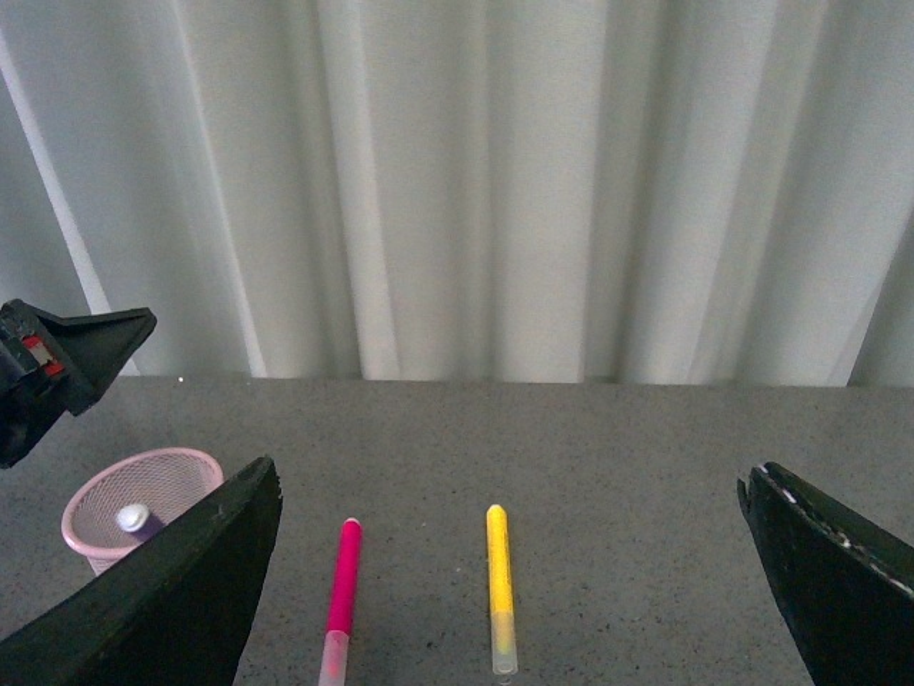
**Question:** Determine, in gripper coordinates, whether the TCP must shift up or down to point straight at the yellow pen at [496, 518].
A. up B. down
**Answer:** B

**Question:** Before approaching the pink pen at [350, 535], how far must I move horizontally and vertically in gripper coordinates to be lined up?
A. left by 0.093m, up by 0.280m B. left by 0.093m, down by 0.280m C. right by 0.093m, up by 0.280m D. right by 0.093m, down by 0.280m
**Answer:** B

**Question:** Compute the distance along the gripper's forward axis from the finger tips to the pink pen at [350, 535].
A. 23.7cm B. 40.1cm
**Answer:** A

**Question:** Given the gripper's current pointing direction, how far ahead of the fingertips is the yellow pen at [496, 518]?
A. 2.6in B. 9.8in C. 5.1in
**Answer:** B

